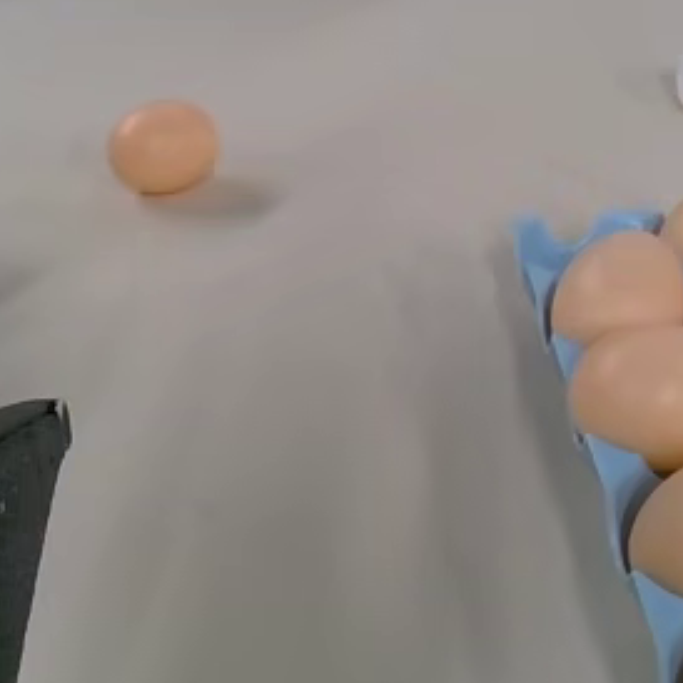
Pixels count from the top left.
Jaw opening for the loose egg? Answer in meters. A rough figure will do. Probably around 0.05 m.
